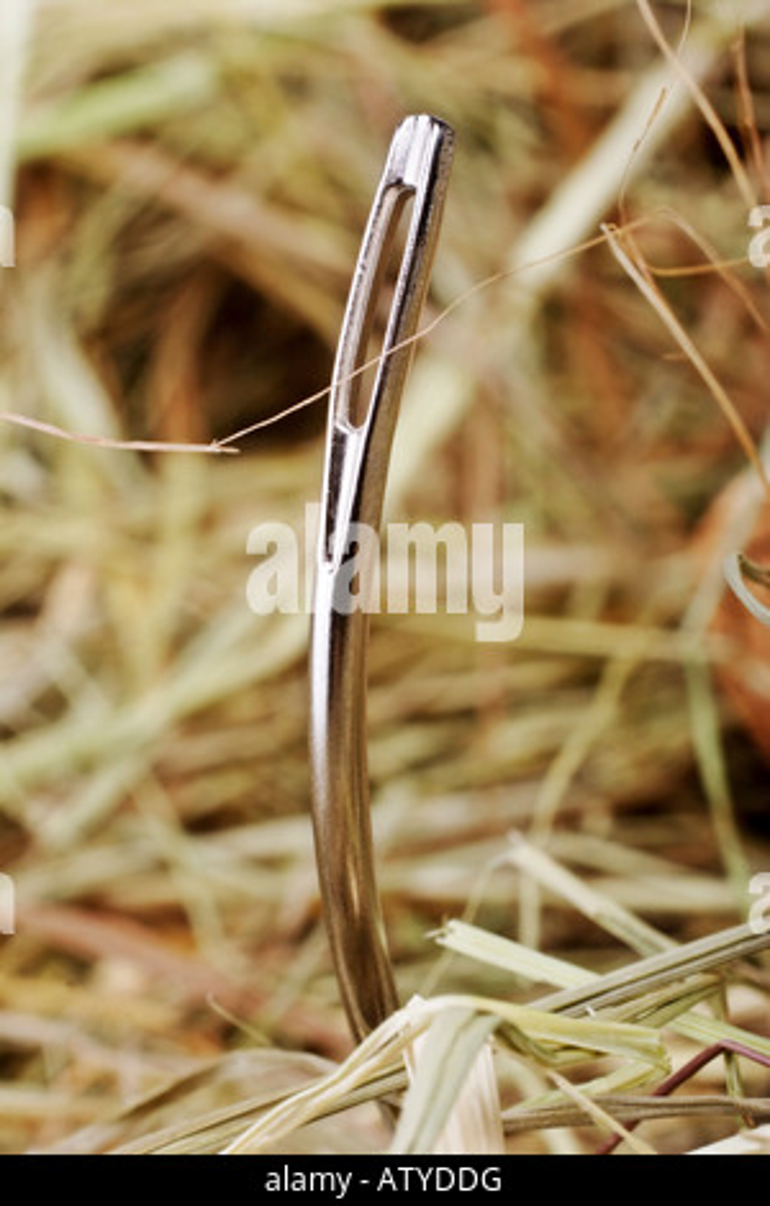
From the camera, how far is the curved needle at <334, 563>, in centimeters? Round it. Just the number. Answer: 8
